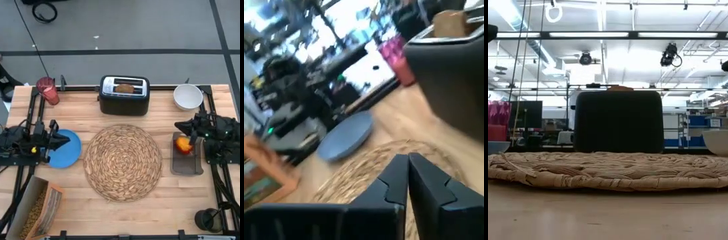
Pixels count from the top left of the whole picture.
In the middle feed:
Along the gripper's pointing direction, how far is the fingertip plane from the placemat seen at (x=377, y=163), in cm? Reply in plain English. Along the gripper's pointing direction, the placemat seen at (x=377, y=163) lies ahead of the fingertips by 30.5 cm.
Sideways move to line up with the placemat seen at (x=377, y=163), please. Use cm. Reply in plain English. Taken left-right from the claw, the placemat seen at (x=377, y=163) is located 4.0 cm to the left.
